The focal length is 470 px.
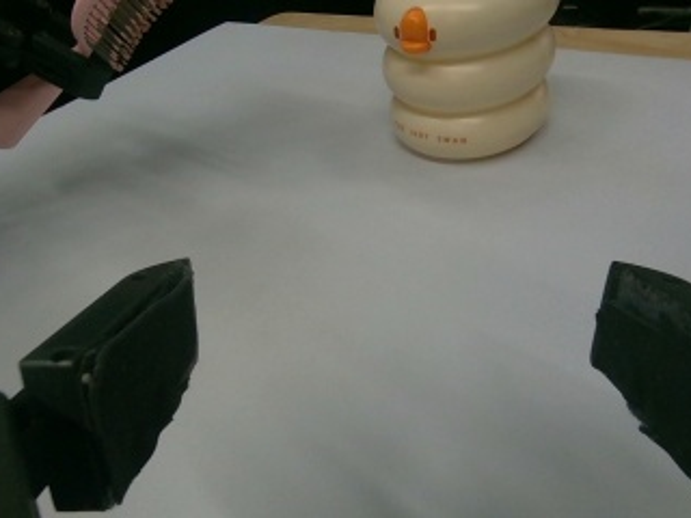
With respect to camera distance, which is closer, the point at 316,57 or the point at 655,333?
the point at 655,333

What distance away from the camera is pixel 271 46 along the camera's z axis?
532mm

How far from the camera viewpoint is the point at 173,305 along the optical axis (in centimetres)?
8.0

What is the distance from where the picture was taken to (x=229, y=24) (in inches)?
24.78

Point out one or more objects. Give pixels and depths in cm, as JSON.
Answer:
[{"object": "brush", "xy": [111, 26], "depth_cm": 24.9}, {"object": "holder", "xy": [467, 83], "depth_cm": 25.3}]

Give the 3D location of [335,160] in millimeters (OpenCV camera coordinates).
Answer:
(-7, -68, 326)

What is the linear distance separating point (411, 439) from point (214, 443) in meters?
0.079

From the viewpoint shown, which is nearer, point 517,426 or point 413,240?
point 517,426

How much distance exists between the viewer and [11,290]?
29.4 centimetres

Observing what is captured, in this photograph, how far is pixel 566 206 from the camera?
0.808 ft

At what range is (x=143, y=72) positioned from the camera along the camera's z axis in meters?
0.556

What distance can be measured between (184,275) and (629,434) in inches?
6.20

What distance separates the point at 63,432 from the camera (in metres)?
0.063

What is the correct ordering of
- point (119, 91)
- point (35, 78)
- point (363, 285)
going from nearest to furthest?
point (363, 285) → point (35, 78) → point (119, 91)

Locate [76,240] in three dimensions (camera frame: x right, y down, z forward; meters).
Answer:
(-0.184, -0.013, 0.320)

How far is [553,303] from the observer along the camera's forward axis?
20.5 cm

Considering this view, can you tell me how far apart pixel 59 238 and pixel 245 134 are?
157mm

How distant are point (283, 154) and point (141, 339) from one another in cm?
29.1
